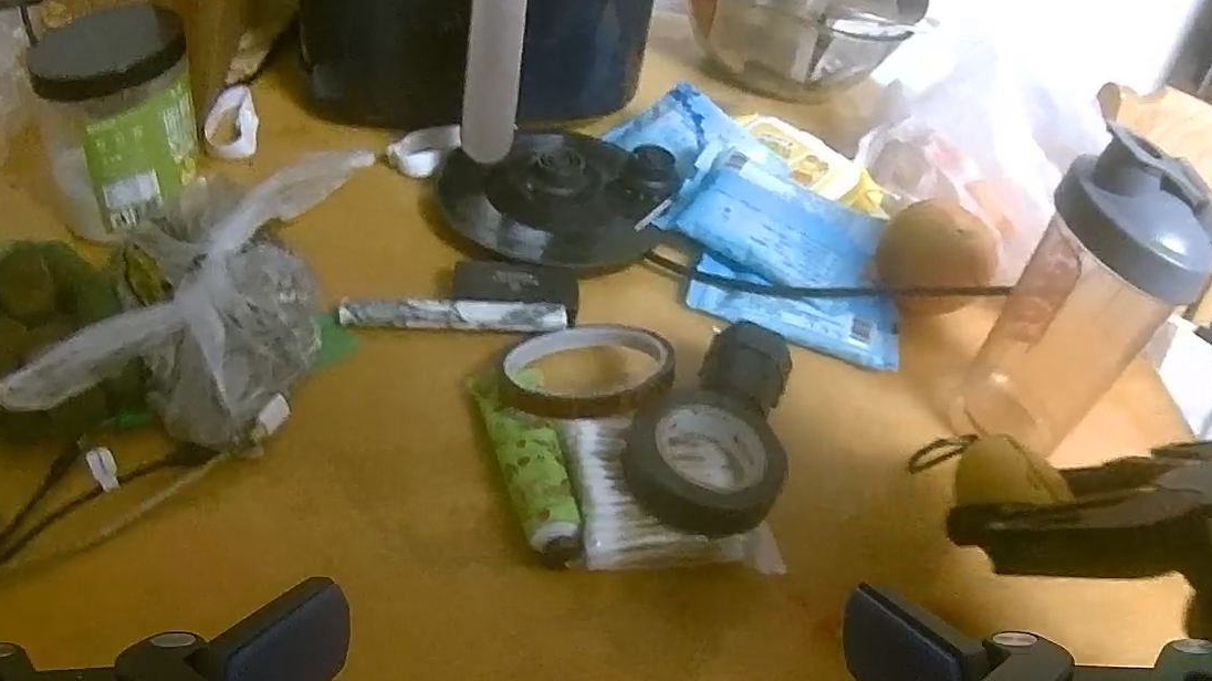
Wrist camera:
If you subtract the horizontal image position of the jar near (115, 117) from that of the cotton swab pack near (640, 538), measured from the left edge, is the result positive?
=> yes
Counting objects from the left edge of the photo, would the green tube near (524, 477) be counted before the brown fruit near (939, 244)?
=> yes
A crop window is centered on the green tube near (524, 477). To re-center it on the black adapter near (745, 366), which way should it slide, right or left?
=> right
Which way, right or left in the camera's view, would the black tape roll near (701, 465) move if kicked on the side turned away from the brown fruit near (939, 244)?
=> right
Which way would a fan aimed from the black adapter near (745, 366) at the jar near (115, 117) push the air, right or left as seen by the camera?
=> left
